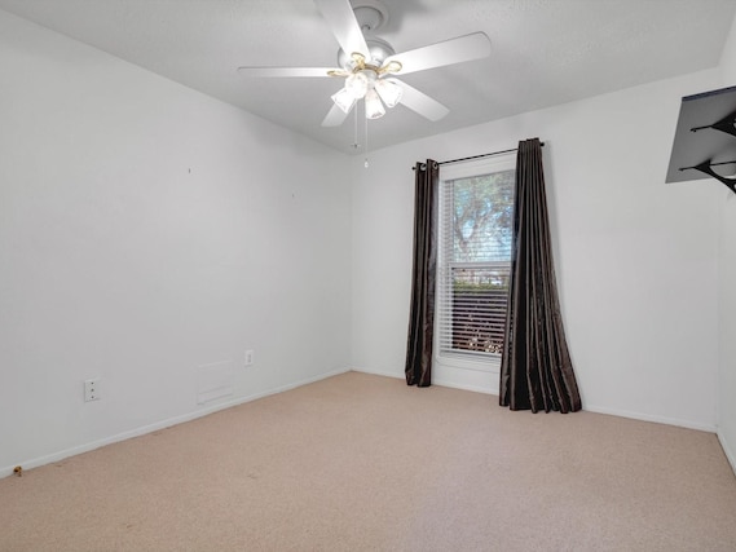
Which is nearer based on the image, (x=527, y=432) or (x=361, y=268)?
(x=527, y=432)

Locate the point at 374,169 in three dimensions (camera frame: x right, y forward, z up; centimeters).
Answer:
(7, 426, 113)

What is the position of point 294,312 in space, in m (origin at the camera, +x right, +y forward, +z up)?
(-0.69, 3.78, -0.34)

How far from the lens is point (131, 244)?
2.65 meters

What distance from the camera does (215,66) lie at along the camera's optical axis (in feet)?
8.76

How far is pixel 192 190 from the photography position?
9.82ft

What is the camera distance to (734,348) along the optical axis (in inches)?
81.2

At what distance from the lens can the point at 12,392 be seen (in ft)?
7.10

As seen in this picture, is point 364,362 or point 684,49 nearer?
point 684,49

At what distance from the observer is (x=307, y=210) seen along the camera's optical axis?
154 inches

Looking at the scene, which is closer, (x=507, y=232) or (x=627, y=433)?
(x=627, y=433)

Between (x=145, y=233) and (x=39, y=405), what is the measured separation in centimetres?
114

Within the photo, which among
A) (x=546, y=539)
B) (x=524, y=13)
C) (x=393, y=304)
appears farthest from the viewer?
(x=393, y=304)

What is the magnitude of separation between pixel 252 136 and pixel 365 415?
8.04 feet

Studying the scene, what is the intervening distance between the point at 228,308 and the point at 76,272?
3.45 ft

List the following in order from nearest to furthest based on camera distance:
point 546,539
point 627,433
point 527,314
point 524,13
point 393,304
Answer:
point 546,539
point 524,13
point 627,433
point 527,314
point 393,304

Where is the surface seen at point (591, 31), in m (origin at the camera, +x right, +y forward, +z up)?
(1.27, 2.20, 1.38)

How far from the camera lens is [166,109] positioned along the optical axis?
9.28 feet

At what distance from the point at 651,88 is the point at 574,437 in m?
2.47

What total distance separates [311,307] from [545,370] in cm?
218

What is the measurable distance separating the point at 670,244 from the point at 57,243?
12.7ft

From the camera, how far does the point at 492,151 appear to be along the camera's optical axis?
11.4 feet

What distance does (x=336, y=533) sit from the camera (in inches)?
62.5
